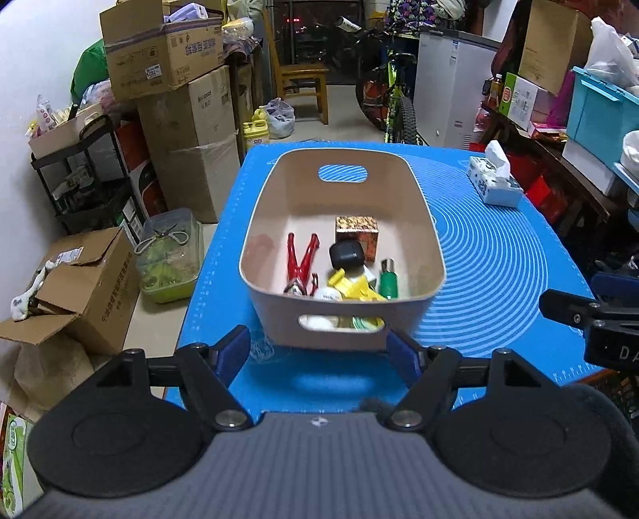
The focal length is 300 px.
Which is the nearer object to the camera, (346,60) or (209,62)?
(209,62)

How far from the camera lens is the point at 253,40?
1.289 m

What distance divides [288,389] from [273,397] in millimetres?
19

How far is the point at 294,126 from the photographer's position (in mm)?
2008

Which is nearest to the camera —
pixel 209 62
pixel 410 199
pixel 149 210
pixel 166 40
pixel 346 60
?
pixel 410 199

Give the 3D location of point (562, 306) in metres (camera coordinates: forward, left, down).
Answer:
(0.130, -0.141, 0.027)

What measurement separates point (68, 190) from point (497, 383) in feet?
4.162

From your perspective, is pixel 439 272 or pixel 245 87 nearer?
pixel 439 272

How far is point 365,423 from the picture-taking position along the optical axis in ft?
0.185

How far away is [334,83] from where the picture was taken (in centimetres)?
287.0

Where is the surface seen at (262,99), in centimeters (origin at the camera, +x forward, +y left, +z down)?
(186.4, 41.0, -113.4)

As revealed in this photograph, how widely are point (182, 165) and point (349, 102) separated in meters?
1.939

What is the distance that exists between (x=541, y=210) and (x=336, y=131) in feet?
4.685

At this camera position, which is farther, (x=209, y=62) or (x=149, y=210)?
(x=149, y=210)

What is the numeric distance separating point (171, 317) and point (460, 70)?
5.696 ft

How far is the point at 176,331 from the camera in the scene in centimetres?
83.5

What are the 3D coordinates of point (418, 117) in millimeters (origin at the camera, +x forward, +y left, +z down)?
(1851, -691, -1004)

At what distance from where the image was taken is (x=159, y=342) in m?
0.803

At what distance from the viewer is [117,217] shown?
90.4 cm

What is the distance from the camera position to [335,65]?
2732 millimetres

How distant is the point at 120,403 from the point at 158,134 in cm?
113.3

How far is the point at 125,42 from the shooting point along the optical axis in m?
0.583

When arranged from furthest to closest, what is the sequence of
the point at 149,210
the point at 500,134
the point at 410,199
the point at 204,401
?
the point at 500,134
the point at 149,210
the point at 410,199
the point at 204,401
